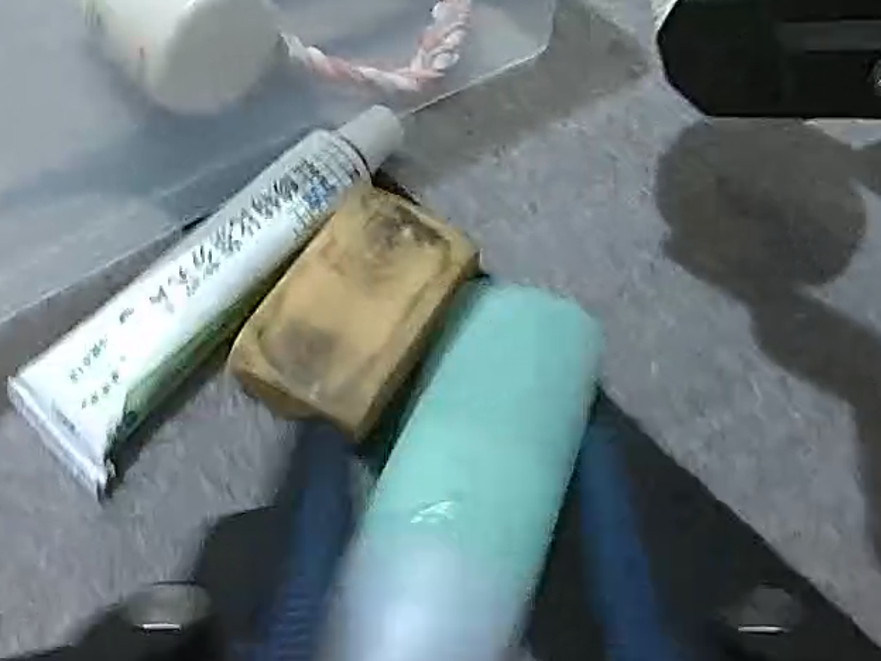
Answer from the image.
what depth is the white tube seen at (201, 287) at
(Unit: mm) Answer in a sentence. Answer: The white tube seen at (201, 287) lies at roughly 132 mm from the camera.
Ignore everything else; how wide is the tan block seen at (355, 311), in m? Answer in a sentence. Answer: The tan block seen at (355, 311) is approximately 0.026 m in width.
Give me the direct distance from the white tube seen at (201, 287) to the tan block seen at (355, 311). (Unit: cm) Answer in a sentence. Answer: The direct distance between the white tube seen at (201, 287) and the tan block seen at (355, 311) works out to 2.5 cm.
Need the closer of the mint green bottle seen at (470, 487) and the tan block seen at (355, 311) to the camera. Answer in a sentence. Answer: Between the mint green bottle seen at (470, 487) and the tan block seen at (355, 311), the one that comes first in depth is the mint green bottle.
